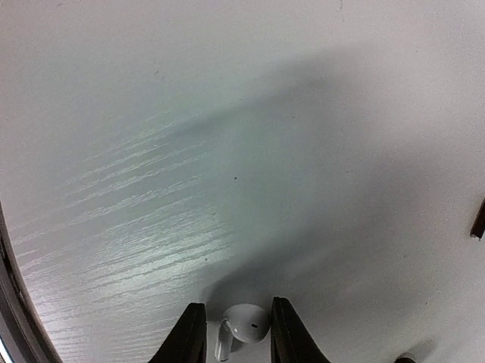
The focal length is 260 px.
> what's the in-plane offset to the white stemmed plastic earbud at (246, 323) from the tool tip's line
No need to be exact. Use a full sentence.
To point right at the white stemmed plastic earbud at (246, 323), I need to shift 4 mm to the right and 1 mm down.
